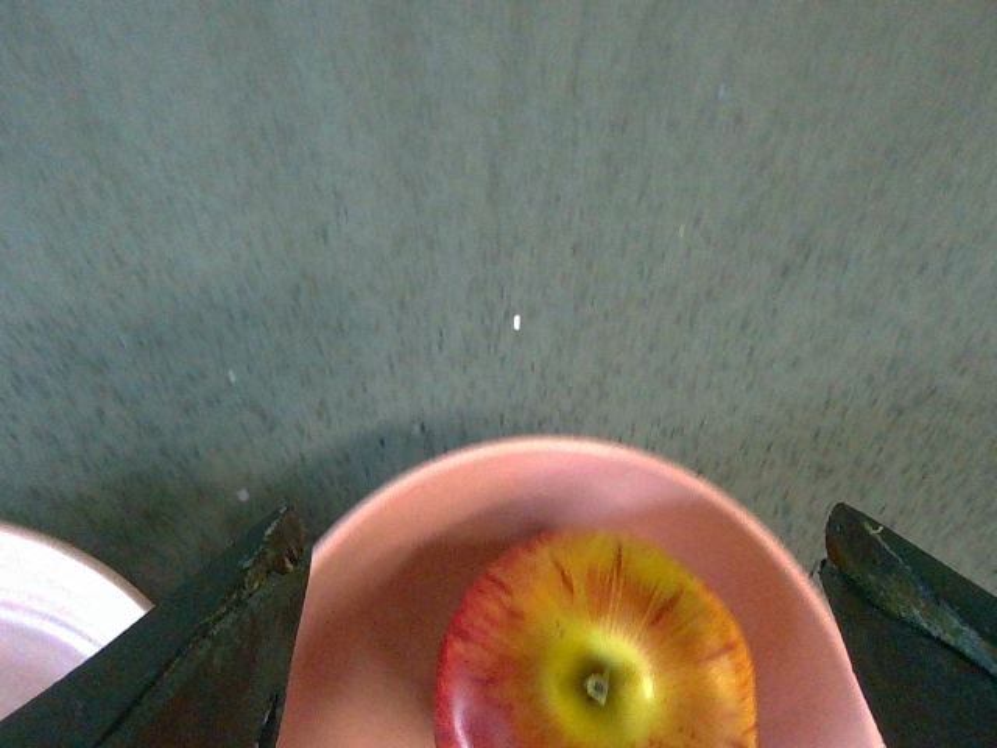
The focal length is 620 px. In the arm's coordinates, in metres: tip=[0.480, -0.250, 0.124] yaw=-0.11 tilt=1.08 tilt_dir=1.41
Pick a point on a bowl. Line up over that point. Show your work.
Bowl: at (391, 561)
Where the gripper would land: (520, 571)
Error right in the picture ≈ -0.028 m
Error up in the picture ≈ 0.008 m
Picture right, in the arm's axes = (cos(yaw), sin(yaw)) = (cos(-0.11), sin(-0.11)) = (0.994, -0.110)
Picture up, in the arm's axes = (-sin(yaw), cos(yaw)) = (0.110, 0.994)
Move = error right * picture right + error up * picture up = -0.028 * (0.994, -0.110) + 0.008 * (0.110, 0.994) = (-0.027, 0.011) m
Target = tip + move = (0.480, -0.250) + (-0.027, 0.011) = (0.453, -0.239) m
Distance to move = sqrt((-0.027)^2 + 0.011^2) = 0.029 m
Lined up before moving (within 0.02 m)? 0.029 >= 0.02, so no
